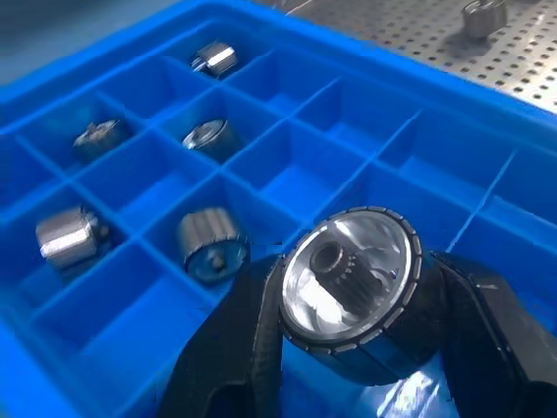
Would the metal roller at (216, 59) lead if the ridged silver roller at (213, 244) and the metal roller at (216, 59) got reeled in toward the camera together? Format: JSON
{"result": "no"}

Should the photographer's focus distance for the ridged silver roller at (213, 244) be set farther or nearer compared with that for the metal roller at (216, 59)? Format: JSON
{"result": "nearer"}

